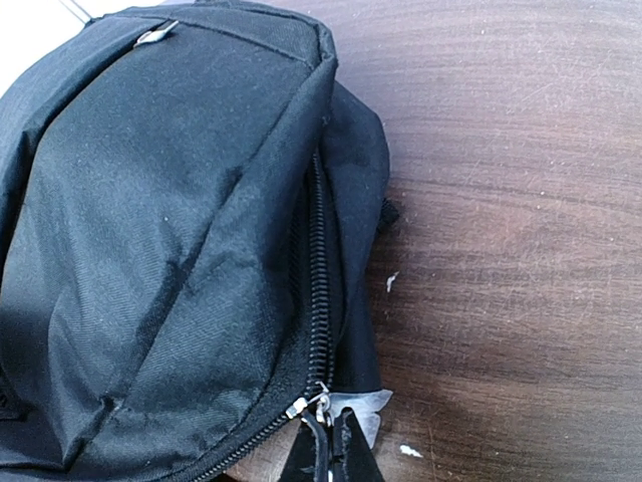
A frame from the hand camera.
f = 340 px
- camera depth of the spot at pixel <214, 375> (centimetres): 9.5
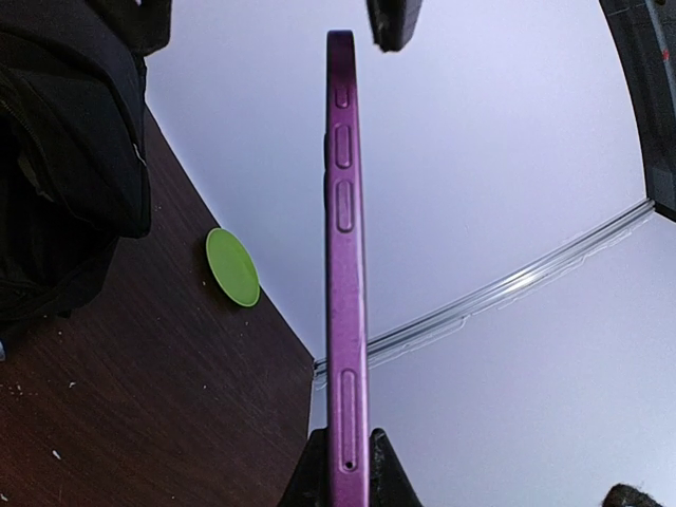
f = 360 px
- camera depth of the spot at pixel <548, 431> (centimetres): 44.6
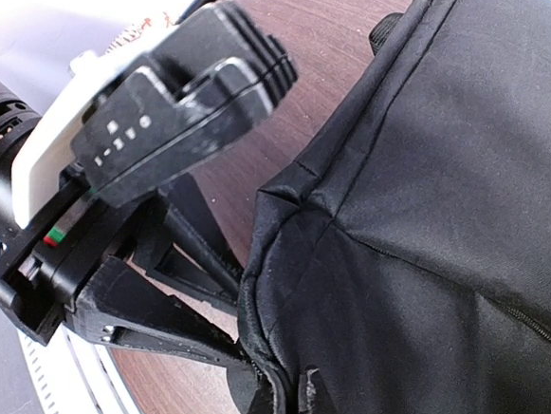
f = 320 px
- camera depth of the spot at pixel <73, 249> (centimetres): 8.9
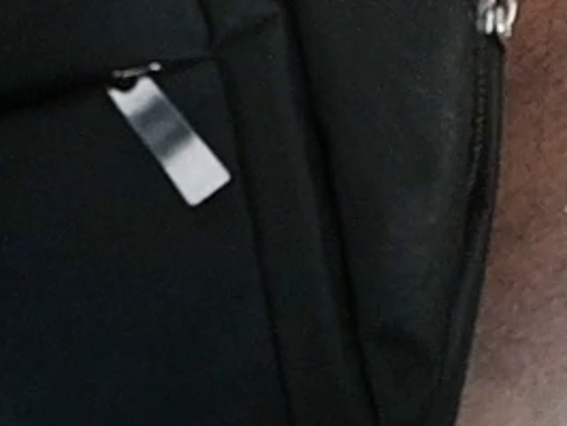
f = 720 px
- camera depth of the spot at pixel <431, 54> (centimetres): 11.3
